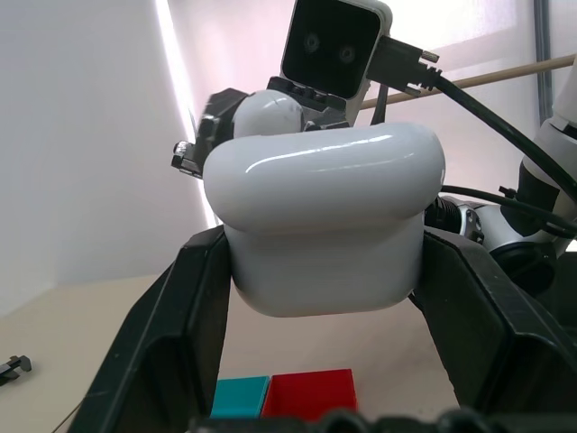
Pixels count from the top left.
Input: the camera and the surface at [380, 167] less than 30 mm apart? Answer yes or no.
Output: No.
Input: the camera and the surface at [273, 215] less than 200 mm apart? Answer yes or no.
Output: Yes.
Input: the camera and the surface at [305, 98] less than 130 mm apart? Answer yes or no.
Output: No.
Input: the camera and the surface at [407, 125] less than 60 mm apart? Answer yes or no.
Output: No.
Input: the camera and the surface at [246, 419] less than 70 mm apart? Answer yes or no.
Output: Yes.
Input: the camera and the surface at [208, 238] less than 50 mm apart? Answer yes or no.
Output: No.
